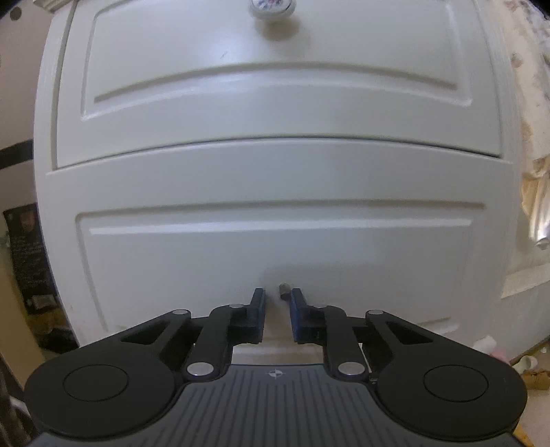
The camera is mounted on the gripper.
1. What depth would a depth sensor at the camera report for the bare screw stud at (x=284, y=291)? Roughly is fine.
17 cm
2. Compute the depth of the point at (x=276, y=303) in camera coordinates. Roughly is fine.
18 cm
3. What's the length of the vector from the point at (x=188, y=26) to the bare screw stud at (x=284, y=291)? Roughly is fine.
21 cm
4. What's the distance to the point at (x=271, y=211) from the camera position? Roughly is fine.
16 cm
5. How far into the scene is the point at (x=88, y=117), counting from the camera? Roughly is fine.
16 cm
